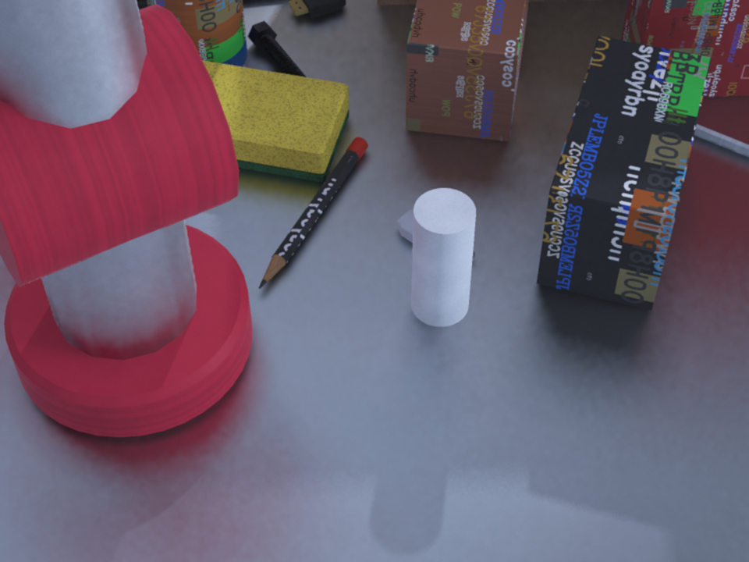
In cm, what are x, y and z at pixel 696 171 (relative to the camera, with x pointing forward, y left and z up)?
(81.1, -19.9, 6.8)

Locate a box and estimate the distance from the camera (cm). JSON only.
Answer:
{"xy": [464, 66], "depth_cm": 78.7}

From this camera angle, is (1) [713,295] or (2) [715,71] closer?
(1) [713,295]

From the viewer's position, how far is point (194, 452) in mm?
683

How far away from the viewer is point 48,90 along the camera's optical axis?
54.9 centimetres

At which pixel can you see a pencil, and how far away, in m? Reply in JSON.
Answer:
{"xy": [315, 208], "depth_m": 0.780}

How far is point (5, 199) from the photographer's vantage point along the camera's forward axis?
0.553 m

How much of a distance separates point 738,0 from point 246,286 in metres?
0.347

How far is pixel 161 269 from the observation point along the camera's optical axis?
0.644 m

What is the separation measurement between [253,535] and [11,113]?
0.239 m

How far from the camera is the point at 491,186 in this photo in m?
0.804

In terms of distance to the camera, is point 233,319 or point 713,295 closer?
point 233,319

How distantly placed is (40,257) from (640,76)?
0.362 meters

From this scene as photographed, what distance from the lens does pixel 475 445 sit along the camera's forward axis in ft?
2.248

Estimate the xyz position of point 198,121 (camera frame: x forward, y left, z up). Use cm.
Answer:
(58.1, 7.8, 7.1)

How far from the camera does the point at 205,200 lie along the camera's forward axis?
0.609 metres

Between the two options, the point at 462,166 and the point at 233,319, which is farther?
the point at 462,166

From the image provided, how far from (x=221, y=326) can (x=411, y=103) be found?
0.211 m

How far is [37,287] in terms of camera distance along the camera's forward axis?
2.328 ft
